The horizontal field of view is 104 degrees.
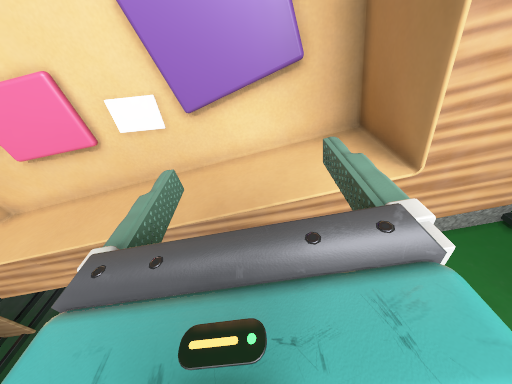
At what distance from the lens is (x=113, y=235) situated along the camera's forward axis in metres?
0.100

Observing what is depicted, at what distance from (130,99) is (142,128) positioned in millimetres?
51

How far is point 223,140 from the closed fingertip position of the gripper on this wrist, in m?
0.271

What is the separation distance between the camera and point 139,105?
1.164ft

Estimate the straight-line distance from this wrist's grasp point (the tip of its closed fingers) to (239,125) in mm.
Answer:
259

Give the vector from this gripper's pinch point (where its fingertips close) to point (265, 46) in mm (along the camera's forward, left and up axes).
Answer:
(145, -20, 197)

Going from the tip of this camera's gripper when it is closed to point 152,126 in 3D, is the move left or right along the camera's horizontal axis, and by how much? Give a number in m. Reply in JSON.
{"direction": "left", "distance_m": 0.191}

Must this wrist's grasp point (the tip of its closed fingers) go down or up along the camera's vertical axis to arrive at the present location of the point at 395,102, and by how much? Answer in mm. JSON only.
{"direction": "up", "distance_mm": 100}

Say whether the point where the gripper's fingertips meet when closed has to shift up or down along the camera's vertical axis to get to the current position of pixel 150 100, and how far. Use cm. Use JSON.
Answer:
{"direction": "up", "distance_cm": 14.1}

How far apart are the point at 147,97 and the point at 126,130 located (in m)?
0.083

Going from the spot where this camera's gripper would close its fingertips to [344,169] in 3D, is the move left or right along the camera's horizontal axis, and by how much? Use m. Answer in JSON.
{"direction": "right", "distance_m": 0.054}

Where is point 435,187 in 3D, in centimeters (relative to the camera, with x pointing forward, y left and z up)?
(49.5, -44.7, 1.1)

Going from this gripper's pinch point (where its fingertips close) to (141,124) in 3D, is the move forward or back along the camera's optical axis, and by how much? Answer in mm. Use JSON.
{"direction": "forward", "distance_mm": 224}

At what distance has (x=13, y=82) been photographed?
318 millimetres

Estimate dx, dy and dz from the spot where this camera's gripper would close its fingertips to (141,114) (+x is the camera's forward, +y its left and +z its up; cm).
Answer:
(21.3, 20.4, 12.2)

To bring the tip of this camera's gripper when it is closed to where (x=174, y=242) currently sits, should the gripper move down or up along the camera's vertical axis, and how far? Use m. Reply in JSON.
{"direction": "down", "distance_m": 0.038}

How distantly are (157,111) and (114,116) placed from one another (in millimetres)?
81

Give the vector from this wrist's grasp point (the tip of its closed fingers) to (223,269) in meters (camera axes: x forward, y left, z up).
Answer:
(-0.094, 0.004, -0.042)

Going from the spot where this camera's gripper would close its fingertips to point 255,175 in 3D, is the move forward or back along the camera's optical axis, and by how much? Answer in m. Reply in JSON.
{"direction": "forward", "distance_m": 0.197}

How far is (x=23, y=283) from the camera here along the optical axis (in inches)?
28.05
